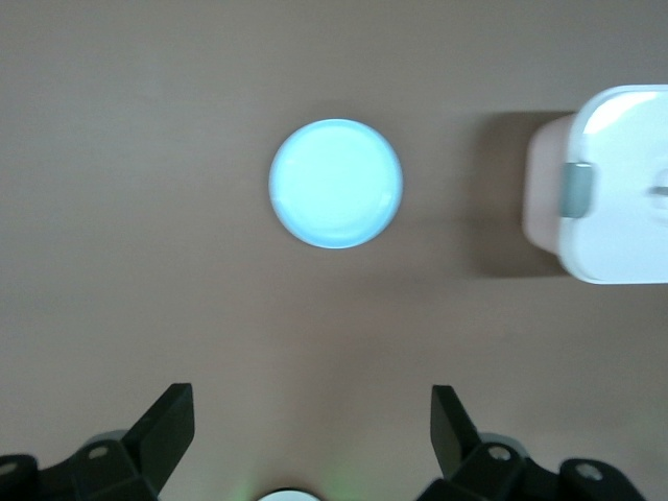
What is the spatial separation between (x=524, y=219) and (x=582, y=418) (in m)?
0.393

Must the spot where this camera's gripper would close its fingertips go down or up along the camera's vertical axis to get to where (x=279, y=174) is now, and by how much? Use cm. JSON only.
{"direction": "up", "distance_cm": 17.9}

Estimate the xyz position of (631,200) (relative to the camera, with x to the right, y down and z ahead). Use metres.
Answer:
(0.357, -0.066, 0.486)

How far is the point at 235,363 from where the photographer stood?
64.8 cm

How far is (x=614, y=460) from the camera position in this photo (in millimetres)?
753

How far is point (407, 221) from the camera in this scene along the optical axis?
2.057 ft

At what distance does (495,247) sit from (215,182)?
1.461 feet

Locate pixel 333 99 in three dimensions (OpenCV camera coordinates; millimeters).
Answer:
(-6, -224, 581)

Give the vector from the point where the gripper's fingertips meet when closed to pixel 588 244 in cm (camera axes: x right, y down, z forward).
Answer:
(31.7, -7.5, 32.7)

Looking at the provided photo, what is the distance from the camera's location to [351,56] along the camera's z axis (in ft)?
1.875

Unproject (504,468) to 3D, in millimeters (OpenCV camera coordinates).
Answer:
(41, 52, 99)

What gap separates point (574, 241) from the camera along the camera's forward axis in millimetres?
490

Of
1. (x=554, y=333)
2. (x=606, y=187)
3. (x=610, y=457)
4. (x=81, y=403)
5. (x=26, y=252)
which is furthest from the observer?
(x=610, y=457)

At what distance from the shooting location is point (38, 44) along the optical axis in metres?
0.535

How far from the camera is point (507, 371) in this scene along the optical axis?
27.35 inches

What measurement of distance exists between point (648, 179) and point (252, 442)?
0.687 m

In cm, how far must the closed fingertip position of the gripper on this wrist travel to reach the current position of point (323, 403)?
54.5

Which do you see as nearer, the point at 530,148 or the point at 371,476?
the point at 530,148

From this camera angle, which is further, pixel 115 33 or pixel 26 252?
pixel 26 252

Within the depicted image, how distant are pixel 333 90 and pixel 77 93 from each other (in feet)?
1.156

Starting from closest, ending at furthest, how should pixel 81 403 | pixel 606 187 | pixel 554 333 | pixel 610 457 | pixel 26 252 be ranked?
1. pixel 606 187
2. pixel 26 252
3. pixel 81 403
4. pixel 554 333
5. pixel 610 457

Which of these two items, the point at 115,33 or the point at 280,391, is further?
the point at 280,391

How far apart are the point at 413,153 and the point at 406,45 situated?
152 mm

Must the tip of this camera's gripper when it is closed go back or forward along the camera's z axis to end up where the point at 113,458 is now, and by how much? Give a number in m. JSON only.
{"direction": "back", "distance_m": 0.062}

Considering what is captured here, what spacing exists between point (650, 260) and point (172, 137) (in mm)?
658

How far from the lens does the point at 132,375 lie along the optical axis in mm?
637

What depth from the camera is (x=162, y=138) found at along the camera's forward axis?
572 mm
